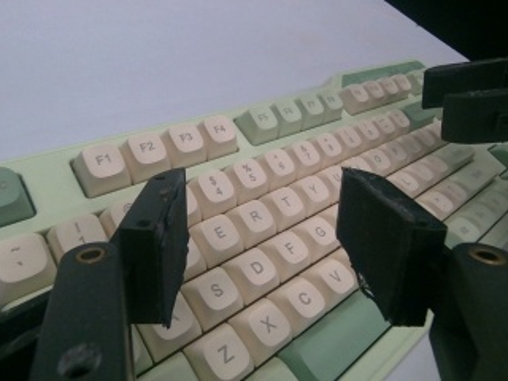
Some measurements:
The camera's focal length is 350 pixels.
| estimated width of the letter key at (253, 265) | 1.7 cm |
| the letter key at (253, 265) distance from viewpoint | 13.1 cm |
